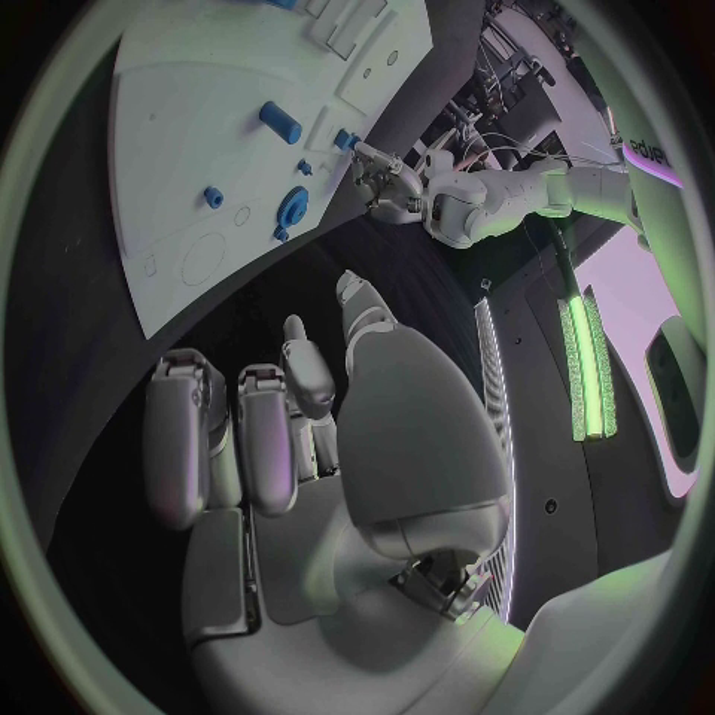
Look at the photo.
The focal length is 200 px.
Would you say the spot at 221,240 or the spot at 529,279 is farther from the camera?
the spot at 529,279

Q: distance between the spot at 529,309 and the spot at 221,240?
Estimated: 260cm.

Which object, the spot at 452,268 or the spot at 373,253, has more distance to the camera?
The spot at 452,268 is farther.

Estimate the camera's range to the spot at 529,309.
Looks like 168cm.

